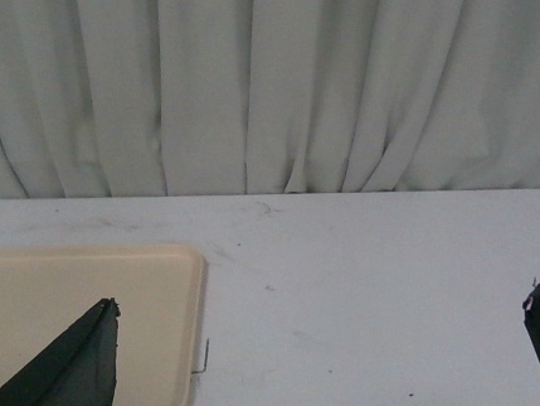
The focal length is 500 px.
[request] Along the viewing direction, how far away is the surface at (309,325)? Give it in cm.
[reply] about 47 cm
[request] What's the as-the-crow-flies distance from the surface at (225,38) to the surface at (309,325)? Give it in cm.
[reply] about 30 cm
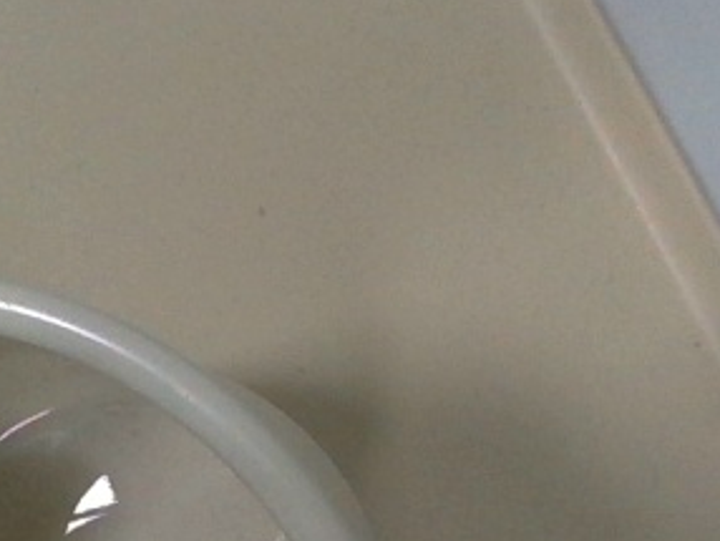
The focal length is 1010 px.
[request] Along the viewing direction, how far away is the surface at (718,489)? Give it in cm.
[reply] about 23 cm
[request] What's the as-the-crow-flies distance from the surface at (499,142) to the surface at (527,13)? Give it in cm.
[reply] about 3 cm
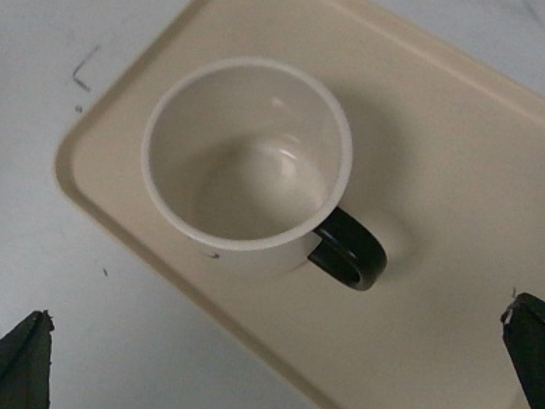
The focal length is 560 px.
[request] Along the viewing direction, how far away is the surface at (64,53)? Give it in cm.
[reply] about 37 cm
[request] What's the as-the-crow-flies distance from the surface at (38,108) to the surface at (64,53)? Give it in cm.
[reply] about 4 cm
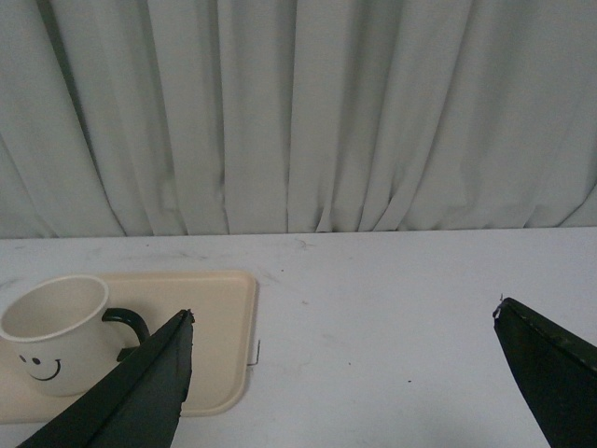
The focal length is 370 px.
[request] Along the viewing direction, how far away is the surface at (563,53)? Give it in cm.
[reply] about 48 cm
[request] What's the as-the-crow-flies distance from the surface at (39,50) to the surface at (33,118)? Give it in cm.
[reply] about 9 cm
